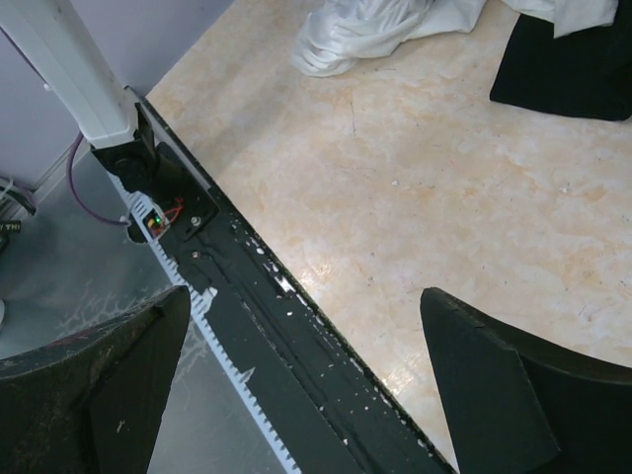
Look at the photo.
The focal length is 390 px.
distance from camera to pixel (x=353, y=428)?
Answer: ~38.6 centimetres
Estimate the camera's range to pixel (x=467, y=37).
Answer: ~48.5 centimetres
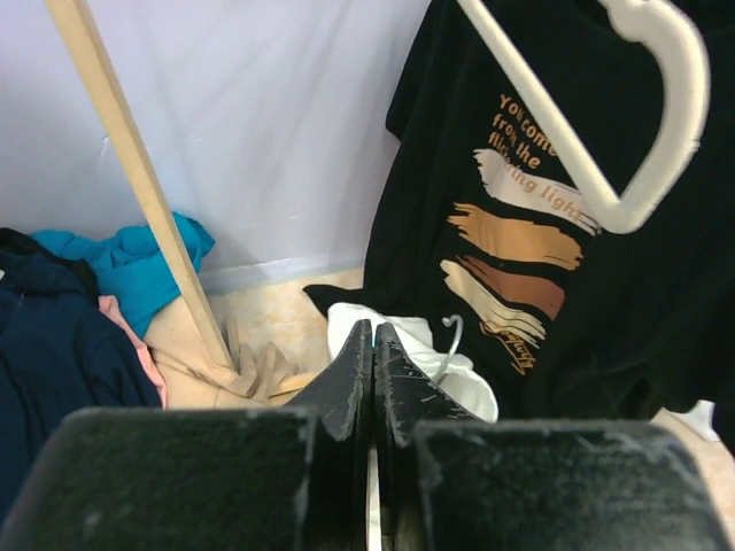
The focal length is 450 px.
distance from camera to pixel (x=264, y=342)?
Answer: ~63.5 centimetres
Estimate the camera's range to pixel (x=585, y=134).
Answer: ~35.0 centimetres
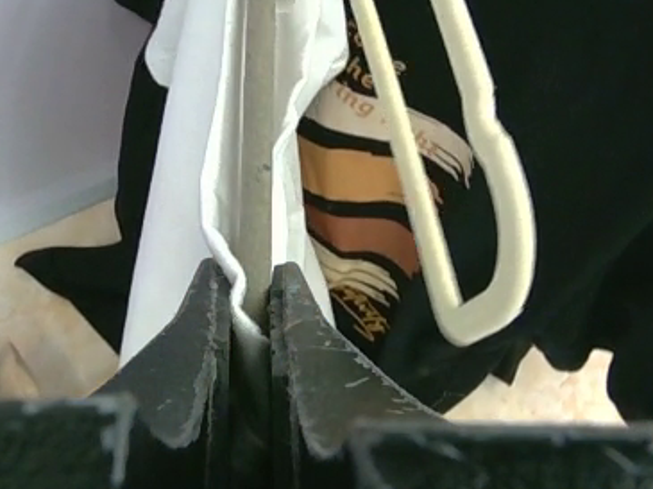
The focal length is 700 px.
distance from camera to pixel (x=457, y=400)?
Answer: ~58.6 centimetres
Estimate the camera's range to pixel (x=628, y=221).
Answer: ~37.4 centimetres
